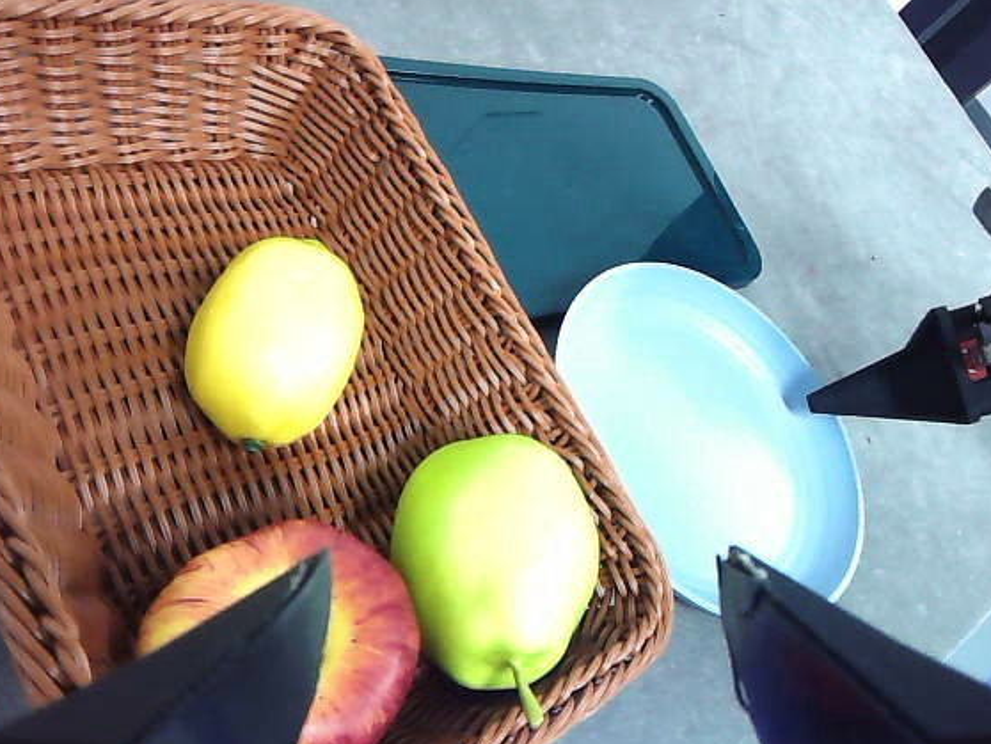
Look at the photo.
Side offset from my fingertips to the green fruit? Tell me briefly. Answer: About 1.1 cm left, I think.
Which side would I find the basket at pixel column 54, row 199 on relative to my fingers, left or right? Tell me briefly. Answer: Should be left.
Tell the distance of the fingers tips to the lemon. Tell me briefly. Answer: Approximately 16.9 cm.
In gripper coordinates, how is the black tray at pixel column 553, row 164 offset from the fingertips? Tell me briefly. Answer: Approximately 1.3 cm right, 4.2 cm up and 38.5 cm forward.
